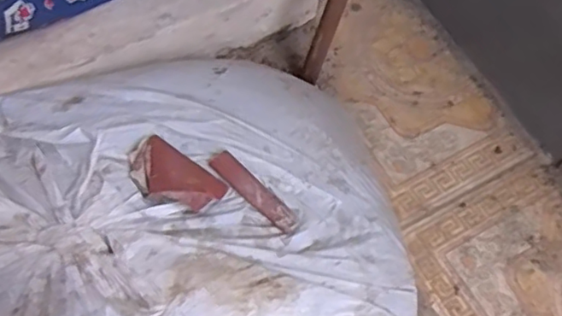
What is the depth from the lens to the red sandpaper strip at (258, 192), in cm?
56.9
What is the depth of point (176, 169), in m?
0.556
